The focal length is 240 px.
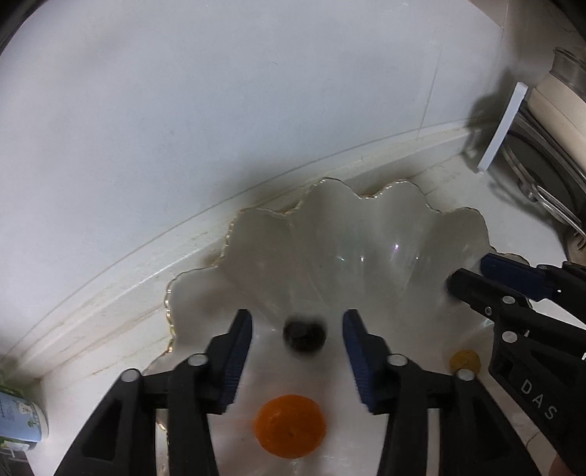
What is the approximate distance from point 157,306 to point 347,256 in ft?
0.555

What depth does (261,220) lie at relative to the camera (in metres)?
0.153

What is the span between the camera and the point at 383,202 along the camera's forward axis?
0.167m

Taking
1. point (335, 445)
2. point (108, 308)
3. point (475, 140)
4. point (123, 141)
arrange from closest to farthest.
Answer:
1. point (123, 141)
2. point (335, 445)
3. point (108, 308)
4. point (475, 140)

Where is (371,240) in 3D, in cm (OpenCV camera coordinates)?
(5.8, 0.1, 17.3)

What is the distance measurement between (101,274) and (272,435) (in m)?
0.167

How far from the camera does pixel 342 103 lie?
15.6cm

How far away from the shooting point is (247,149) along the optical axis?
5.86 inches

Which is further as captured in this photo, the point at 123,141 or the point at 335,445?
the point at 335,445

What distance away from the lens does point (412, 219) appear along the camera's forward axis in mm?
165

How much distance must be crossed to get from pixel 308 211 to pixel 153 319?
0.543 ft

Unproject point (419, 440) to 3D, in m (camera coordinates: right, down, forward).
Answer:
(0.031, 0.050, 0.037)

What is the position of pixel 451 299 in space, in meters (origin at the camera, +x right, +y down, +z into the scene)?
(0.127, 0.047, 0.157)

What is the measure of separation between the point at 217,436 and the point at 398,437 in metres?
0.125

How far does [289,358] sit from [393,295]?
0.308 feet

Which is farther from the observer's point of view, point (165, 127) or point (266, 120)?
point (266, 120)

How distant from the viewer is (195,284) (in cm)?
13.1

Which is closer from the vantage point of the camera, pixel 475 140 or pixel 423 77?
pixel 423 77

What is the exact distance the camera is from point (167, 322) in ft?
0.591

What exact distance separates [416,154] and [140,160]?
0.266 meters

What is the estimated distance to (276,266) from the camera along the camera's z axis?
160mm

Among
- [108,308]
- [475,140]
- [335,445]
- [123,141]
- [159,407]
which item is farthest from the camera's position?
[475,140]

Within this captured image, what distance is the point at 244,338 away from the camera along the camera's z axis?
0.322 feet
